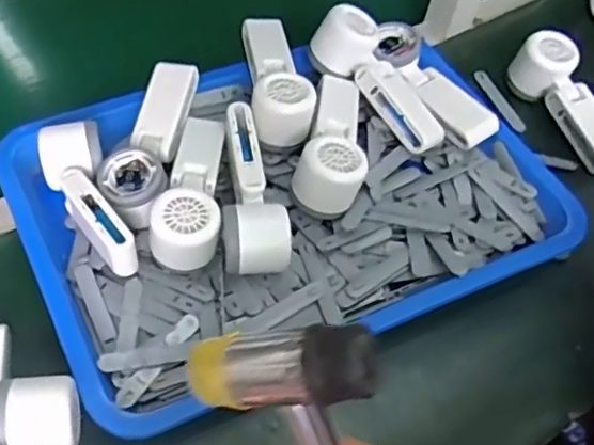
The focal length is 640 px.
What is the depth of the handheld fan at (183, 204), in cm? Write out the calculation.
Opposite edges: (193, 117), (182, 272)
Physical size: about 13.6 cm
Apparent size = sqrt((193 - 182)^2 + (272 - 117)^2) = 155 px
Depth = focal length * physical size / apparent size = 640 * 13.6 / 155 = 56.2 cm
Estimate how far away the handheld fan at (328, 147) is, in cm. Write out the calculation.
Opposite edges: (353, 82), (313, 215)
Physical size: about 12.8 cm
Apparent size = sqrt((353 - 313)^2 + (215 - 82)^2) = 139 px
Depth = focal length * physical size / apparent size = 640 * 12.8 / 139 = 58.9 cm
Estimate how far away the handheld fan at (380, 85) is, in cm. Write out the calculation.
Opposite edges: (322, 20), (444, 135)
Physical size: about 16.4 cm
Apparent size = sqrt((444 - 322)^2 + (135 - 20)^2) = 168 px
Depth = focal length * physical size / apparent size = 640 * 16.4 / 168 = 62.5 cm
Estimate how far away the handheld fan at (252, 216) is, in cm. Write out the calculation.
Opposite edges: (247, 103), (246, 276)
Physical size: about 15.2 cm
Apparent size = sqrt((247 - 246)^2 + (276 - 103)^2) = 173 px
Depth = focal length * physical size / apparent size = 640 * 15.2 / 173 = 56.2 cm
